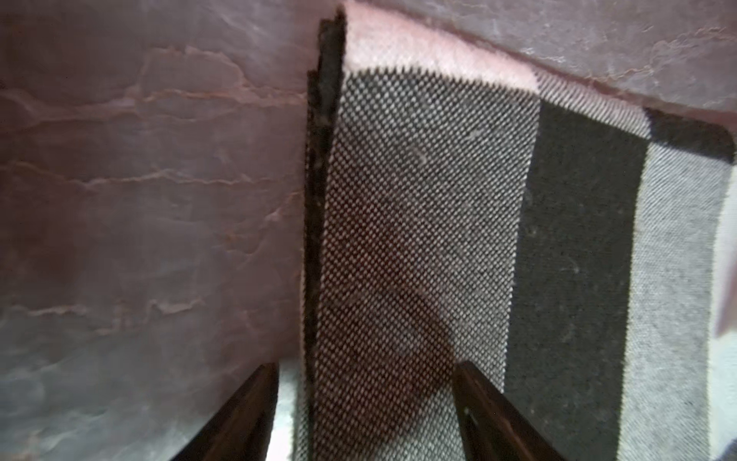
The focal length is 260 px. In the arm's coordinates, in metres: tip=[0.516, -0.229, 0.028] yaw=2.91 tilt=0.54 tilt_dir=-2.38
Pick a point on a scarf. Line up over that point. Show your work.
Scarf: at (419, 219)
Going straight down, the gripper lands at: (366, 374)
Offset right in the picture ≈ 0.016 m
Offset up in the picture ≈ 0.053 m
Picture right, in the arm's axes = (cos(yaw), sin(yaw)) = (cos(2.91), sin(2.91)) = (-0.973, 0.230)
Picture up, in the arm's axes = (-sin(yaw), cos(yaw)) = (-0.230, -0.973)
Move = offset right × picture right + offset up × picture up = 0.016 × (-0.973, 0.230) + 0.053 × (-0.230, -0.973) = (-0.028, -0.048) m
New position = tip + move = (0.516, -0.229) + (-0.028, -0.048) = (0.488, -0.277) m
Length of the move = √((-0.028)² + (-0.048)²) = 0.056 m
Lined up before moving (within 0.02 m)? 0.056 ≥ 0.02, so no
